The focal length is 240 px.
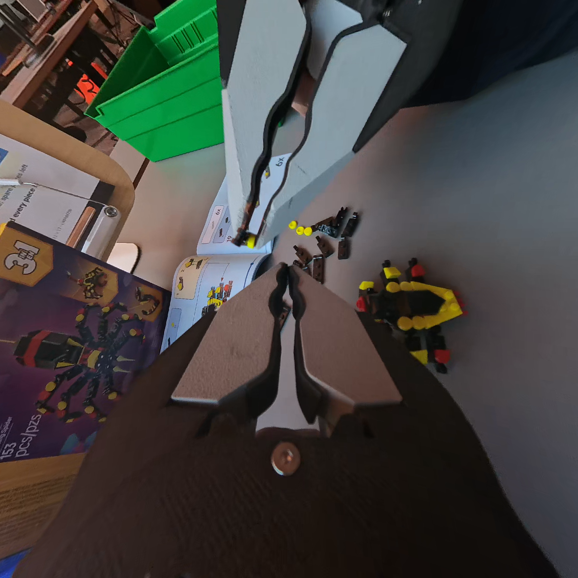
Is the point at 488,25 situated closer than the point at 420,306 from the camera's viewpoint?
No

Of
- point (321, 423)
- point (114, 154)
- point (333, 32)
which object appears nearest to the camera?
point (333, 32)

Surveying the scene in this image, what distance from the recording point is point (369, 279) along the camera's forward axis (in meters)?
0.191

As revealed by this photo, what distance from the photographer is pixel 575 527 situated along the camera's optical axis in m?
0.109

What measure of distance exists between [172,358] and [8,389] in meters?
0.167

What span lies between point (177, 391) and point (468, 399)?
15.7cm

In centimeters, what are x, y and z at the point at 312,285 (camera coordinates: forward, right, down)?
(11.1, 1.1, -0.2)

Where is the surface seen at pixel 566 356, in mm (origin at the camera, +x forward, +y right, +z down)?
(130, 149, 36)

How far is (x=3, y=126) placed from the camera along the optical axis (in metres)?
0.239

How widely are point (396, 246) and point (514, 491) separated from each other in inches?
6.08

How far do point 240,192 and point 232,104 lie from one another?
35 mm

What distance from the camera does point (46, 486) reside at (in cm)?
16.6

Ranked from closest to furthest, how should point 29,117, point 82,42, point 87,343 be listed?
point 87,343, point 29,117, point 82,42

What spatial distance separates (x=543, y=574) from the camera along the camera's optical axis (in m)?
0.040

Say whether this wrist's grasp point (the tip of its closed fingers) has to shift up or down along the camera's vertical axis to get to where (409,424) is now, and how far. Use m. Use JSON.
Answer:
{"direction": "down", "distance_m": 0.048}

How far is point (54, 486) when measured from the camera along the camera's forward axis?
169 mm

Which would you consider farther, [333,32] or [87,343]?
[87,343]

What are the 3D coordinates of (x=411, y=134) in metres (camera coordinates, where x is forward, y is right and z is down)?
(0.226, 0.114, -0.144)

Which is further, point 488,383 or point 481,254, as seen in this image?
point 481,254

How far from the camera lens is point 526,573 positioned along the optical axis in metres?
0.039

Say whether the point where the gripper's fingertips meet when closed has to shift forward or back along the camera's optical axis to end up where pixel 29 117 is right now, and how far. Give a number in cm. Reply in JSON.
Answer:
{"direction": "forward", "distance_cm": 10.0}

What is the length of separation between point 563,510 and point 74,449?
11.65 inches

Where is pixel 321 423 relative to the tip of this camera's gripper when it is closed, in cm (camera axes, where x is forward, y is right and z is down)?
(1.2, 2.2, 10.6)

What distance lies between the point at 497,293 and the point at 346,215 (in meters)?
0.126

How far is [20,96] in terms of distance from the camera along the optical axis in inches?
44.24

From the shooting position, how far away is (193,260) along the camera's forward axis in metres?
0.264

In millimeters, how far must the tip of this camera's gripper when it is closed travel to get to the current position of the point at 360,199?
117
